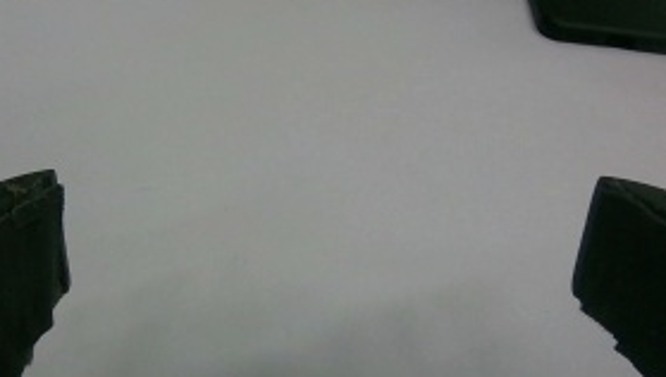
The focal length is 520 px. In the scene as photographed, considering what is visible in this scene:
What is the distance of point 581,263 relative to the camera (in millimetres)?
95

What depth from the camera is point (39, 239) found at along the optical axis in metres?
0.075

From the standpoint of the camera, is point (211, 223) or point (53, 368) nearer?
point (53, 368)

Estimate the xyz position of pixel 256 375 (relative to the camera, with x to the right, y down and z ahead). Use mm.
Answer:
(-23, 55, 151)

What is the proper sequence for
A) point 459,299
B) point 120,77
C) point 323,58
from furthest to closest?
point 323,58 > point 120,77 > point 459,299

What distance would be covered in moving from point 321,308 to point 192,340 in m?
0.042

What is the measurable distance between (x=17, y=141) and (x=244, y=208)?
0.102 meters

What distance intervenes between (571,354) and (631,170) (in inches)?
3.86

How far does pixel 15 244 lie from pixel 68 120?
0.164 m

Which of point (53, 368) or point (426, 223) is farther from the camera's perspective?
point (426, 223)

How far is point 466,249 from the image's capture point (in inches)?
7.57

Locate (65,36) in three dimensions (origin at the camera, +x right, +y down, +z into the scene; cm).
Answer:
(-14.0, -7.9, 25.5)

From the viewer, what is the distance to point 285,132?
223 mm

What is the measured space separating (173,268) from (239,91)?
0.099 m

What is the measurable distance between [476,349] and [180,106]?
154mm

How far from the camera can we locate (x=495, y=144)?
0.232m

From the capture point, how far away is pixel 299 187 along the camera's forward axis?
20.3cm

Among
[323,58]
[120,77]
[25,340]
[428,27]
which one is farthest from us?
[428,27]

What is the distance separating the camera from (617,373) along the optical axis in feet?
0.548

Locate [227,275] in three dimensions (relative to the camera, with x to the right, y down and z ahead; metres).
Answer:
(-0.036, 0.029, 0.172)

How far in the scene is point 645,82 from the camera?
0.276 metres

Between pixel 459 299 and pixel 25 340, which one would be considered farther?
pixel 459 299

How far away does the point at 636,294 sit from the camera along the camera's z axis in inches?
3.34
